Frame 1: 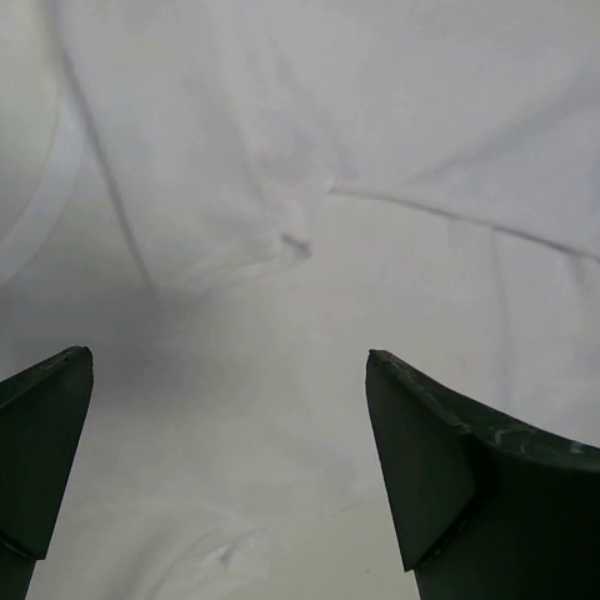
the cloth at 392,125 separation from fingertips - 7.0 in
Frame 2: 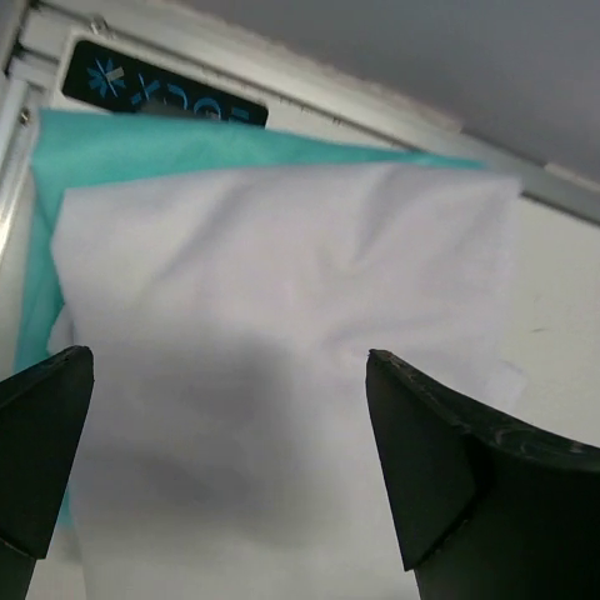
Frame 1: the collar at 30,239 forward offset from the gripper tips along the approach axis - 3.3 in
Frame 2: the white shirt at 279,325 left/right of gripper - right
